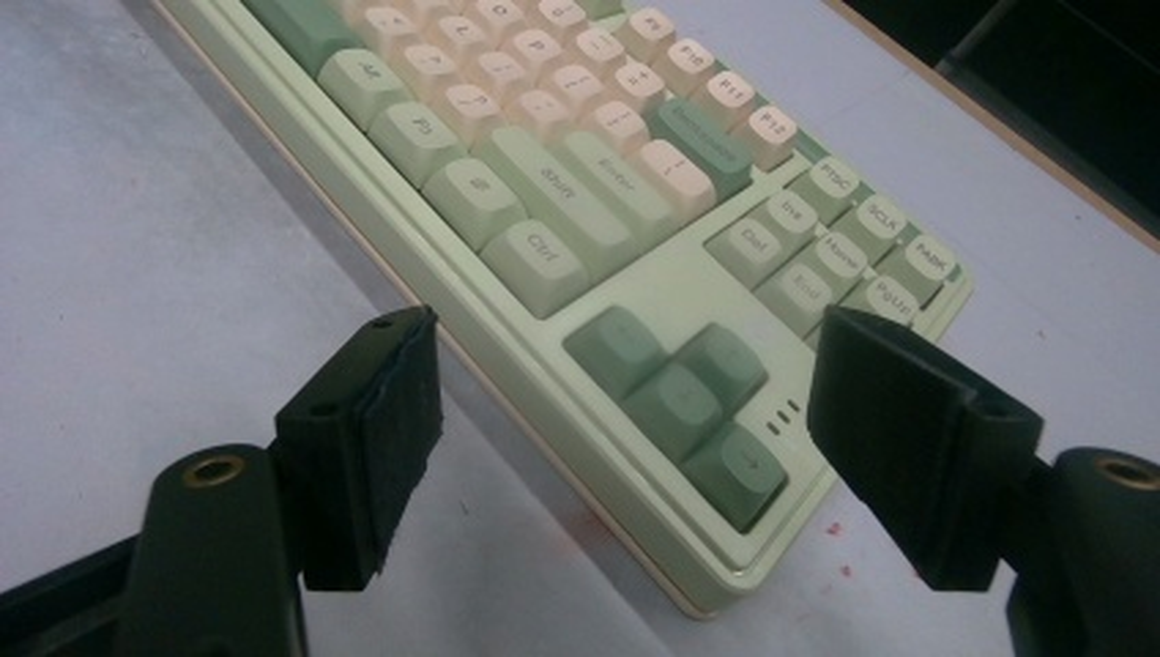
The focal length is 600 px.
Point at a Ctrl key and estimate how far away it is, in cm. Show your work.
Position in the image: (529, 258)
Endpoints: (503, 230), (568, 300)
Span in the image = sqrt((568 - 503)**2 + (300 - 230)**2) = 96 px
Real span ~ 2.3 cm
Distance = focal length * real span / span in the image = 600 * 2.3 / 96 = 14.4 cm
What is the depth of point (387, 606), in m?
0.12
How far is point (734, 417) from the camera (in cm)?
14.1
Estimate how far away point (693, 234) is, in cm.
17.0
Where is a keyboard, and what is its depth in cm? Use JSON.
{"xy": [586, 192], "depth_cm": 15.8}
